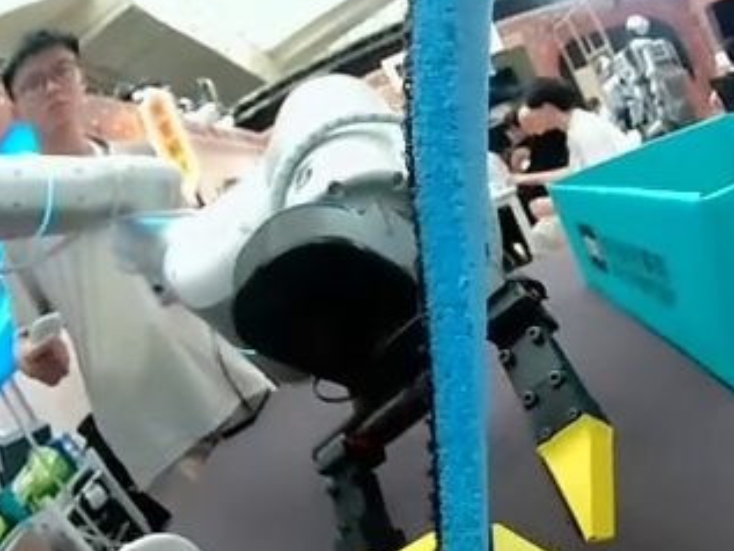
> The surface at (204, 406) is how far from the camera?
91.4 cm
> The surface at (376, 75) is how far from the camera?
717.2 cm
> The surface at (211, 230) is how far from the camera?
35.2 cm
> The surface at (580, 258) is how far from the camera?
55.9 cm
> The surface at (600, 35) is how far from the camera?
583.9 cm
> The surface at (258, 1) is how far from the camera?
598.3 cm
> Using depth, how far is the surface at (580, 258) from the surface at (376, 75)?
730.4 cm
> Depth of the surface at (533, 394) from the viewer?
15.3 cm
